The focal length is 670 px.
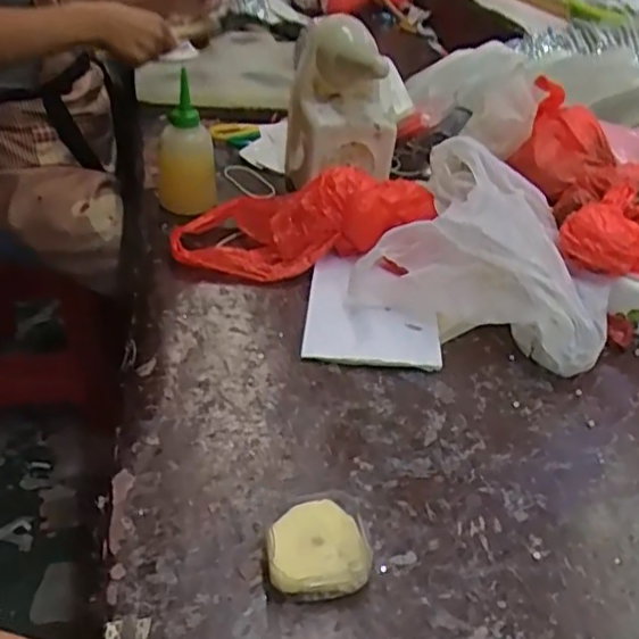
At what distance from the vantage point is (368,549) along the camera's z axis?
1.456 feet

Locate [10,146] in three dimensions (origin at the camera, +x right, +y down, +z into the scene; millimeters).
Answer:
(-505, -284, 1104)

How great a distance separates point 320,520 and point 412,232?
291 mm

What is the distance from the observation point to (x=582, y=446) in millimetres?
550

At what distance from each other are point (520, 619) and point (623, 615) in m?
0.069

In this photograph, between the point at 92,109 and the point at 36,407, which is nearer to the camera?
the point at 92,109

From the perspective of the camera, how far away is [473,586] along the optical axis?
43.5 cm

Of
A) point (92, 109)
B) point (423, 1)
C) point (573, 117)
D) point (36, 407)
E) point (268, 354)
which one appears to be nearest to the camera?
point (268, 354)

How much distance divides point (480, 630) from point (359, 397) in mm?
216

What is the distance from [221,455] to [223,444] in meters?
0.012

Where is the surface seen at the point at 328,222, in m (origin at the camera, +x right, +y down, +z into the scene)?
(0.009, -0.100, 0.695)

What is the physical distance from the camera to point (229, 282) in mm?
700

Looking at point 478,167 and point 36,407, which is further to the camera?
point 36,407

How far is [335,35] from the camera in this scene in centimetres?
75.4

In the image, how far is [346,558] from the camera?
427 millimetres

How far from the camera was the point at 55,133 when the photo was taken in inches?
43.07

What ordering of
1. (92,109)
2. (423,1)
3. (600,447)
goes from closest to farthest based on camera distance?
1. (600,447)
2. (92,109)
3. (423,1)

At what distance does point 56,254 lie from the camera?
107.4 cm

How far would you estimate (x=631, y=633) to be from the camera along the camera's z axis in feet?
1.375

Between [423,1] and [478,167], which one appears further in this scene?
[423,1]

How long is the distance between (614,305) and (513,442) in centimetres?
21.5

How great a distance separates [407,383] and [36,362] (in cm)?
106.2

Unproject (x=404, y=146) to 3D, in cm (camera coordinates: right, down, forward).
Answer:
(12.1, -24.7, 96.1)
